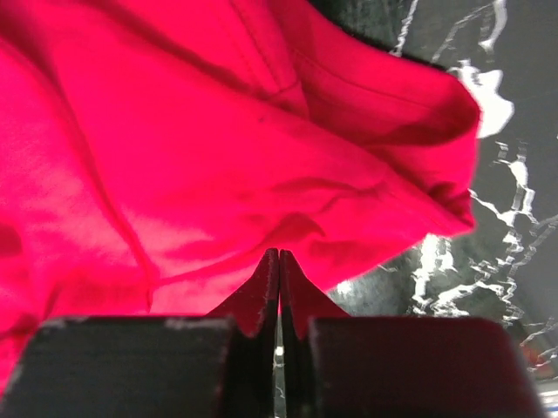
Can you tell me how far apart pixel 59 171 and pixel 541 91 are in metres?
0.194

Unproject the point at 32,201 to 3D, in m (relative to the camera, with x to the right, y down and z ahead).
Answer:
(-0.102, -0.005, 0.137)

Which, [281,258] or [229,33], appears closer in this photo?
[229,33]

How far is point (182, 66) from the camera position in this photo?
10.9 cm

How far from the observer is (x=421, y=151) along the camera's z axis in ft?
0.449

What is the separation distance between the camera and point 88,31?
0.104 meters

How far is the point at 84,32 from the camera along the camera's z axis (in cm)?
10.4

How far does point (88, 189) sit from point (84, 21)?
2.45 inches

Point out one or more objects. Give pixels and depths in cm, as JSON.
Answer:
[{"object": "t-shirt", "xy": [174, 130], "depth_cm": 12.4}]

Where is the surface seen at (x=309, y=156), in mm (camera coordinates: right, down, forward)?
(11, -22, 132)

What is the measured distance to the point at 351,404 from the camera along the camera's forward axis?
30 mm

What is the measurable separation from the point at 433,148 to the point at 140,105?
0.111 metres

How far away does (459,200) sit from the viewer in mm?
153

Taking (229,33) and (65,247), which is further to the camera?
(65,247)

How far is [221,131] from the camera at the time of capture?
4.91 inches

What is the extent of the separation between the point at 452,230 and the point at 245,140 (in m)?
0.101

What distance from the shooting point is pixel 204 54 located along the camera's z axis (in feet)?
0.358
